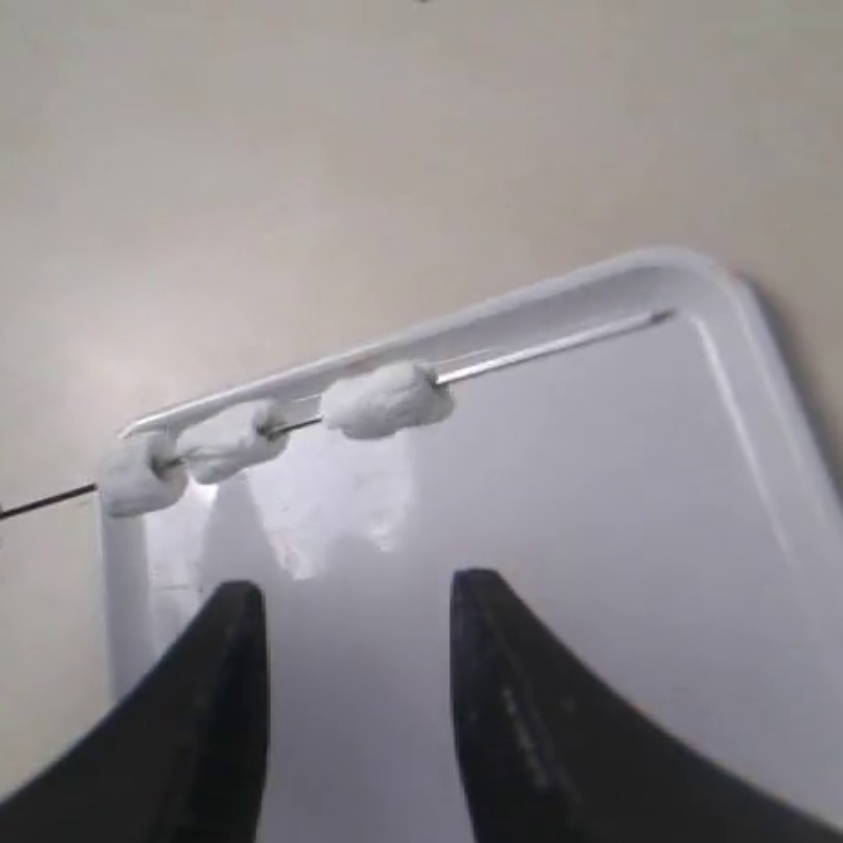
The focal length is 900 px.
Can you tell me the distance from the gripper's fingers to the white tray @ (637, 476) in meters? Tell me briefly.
My estimate: 0.19 m.
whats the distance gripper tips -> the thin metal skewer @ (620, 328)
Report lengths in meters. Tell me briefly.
0.22 m away.
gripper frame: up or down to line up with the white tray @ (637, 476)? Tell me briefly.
The gripper should go down.
